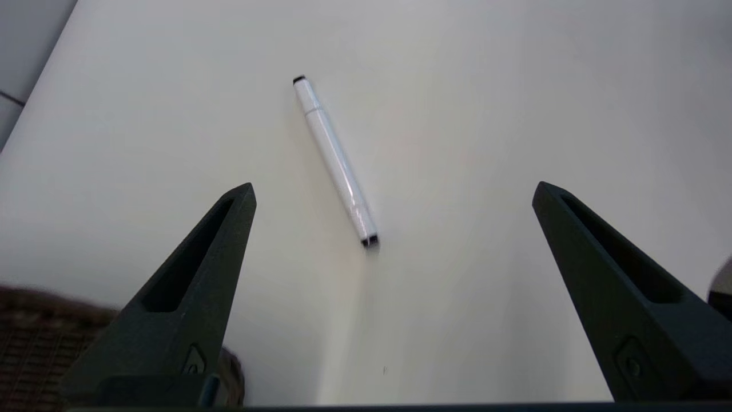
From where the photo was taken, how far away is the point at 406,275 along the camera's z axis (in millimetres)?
260

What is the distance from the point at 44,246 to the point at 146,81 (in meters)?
0.167

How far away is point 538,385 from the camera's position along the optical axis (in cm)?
22.9

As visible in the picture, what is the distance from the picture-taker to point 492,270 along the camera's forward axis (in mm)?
252

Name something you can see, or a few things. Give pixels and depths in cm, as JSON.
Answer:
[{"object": "black marker", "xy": [334, 158], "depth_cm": 28.2}]

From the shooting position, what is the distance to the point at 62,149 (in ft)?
1.089

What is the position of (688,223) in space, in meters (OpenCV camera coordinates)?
(0.209, 0.008, 0.240)

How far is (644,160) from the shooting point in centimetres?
25.5

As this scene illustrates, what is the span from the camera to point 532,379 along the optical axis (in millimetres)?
230

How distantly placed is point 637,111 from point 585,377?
189 millimetres

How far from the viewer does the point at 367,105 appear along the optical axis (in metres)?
0.299

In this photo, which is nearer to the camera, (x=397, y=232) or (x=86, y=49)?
(x=397, y=232)

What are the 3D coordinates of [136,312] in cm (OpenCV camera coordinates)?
(-4.6, 2.0, 7.2)

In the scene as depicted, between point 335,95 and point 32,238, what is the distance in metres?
0.286

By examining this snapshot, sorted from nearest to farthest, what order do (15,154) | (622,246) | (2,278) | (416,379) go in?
1. (622,246)
2. (416,379)
3. (2,278)
4. (15,154)

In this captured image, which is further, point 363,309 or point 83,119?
point 83,119

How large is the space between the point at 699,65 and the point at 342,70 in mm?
267

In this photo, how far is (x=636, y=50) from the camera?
0.277 m
